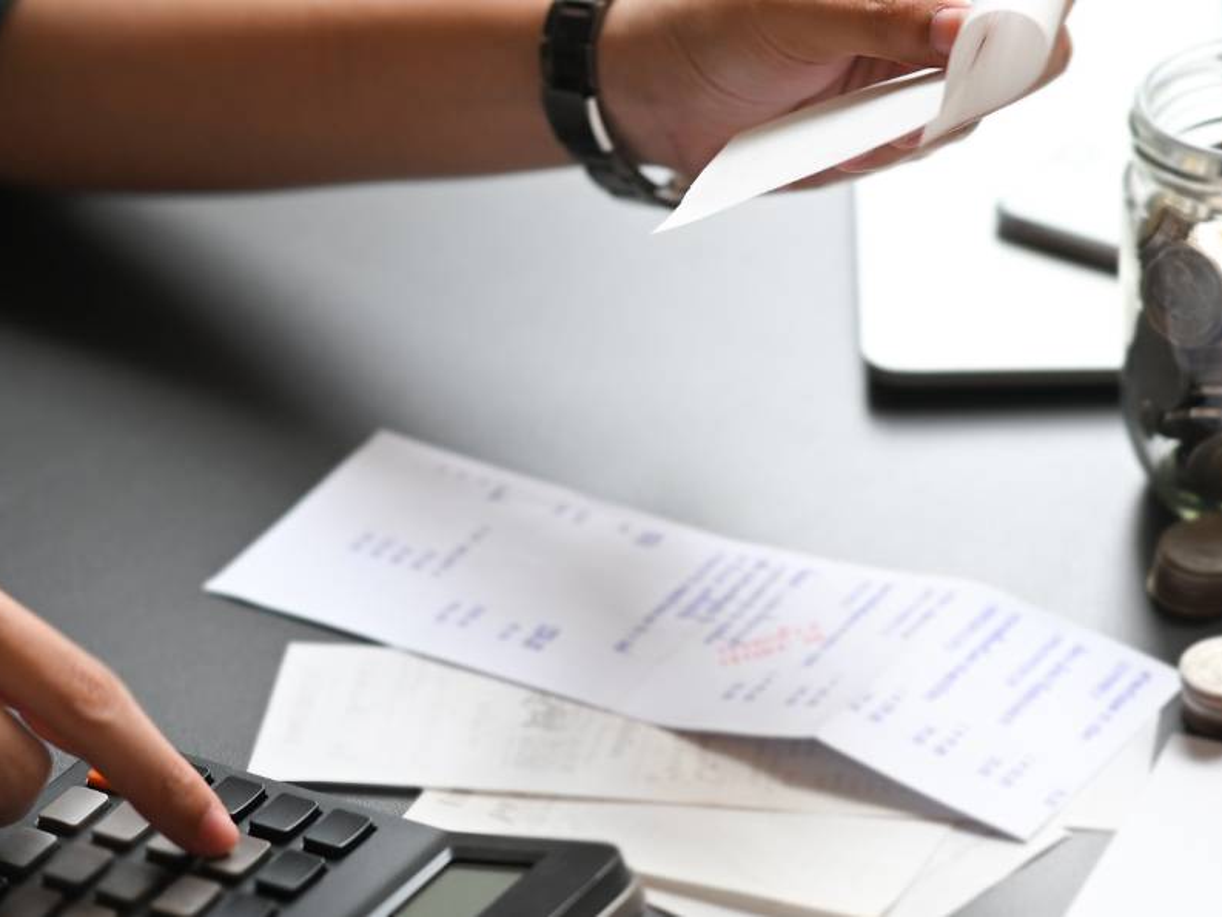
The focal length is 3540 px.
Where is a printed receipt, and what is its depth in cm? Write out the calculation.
Location: (711, 632)
Edges: (275, 529), (1154, 720)
Size in the image = √((1154 − 275)² + (720 − 529)²) = 900 px
Actual size ≈ 22.1 cm
Distance = focal length × actual size ÷ size in the image = 3540 × 22.1 ÷ 900 = 86.9 cm
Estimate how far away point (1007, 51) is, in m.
0.804
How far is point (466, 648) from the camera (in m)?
0.870
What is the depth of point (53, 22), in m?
1.034
